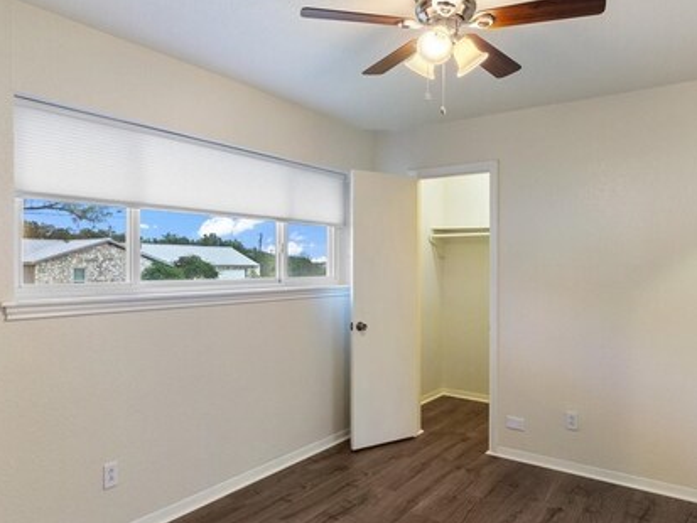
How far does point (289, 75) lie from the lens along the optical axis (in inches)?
113

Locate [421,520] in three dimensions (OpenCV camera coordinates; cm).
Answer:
(38, 139, 269)

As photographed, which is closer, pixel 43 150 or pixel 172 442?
pixel 43 150

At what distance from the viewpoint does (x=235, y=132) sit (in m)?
2.98

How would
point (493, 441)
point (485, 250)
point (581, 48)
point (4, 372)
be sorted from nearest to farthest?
point (4, 372) → point (581, 48) → point (493, 441) → point (485, 250)

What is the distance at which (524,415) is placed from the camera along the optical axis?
11.6ft

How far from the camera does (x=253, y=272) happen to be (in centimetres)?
332

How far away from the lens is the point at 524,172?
3.56m

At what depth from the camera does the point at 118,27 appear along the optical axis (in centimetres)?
227

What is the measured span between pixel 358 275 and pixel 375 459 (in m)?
1.30

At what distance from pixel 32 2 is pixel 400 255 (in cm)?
277

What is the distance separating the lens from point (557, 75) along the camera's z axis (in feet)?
9.40

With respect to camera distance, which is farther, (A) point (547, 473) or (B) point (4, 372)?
(A) point (547, 473)

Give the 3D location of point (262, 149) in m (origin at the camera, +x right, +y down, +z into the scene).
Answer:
(-0.55, -0.72, 3.16)

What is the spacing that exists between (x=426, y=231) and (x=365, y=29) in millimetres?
2803

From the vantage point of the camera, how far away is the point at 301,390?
3.47m

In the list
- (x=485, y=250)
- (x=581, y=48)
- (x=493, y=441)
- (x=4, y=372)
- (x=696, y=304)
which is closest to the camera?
(x=4, y=372)

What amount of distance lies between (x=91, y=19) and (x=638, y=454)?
12.6ft

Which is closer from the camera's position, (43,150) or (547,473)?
(43,150)

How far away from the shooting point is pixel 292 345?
3.39 m

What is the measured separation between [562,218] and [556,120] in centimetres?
66

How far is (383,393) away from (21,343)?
2.49 m

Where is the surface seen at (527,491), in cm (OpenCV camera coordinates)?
(108, 139, 306)
